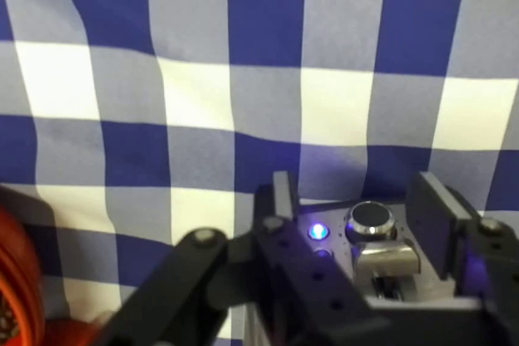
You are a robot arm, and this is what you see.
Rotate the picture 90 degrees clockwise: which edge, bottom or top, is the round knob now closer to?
bottom
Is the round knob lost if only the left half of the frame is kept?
yes
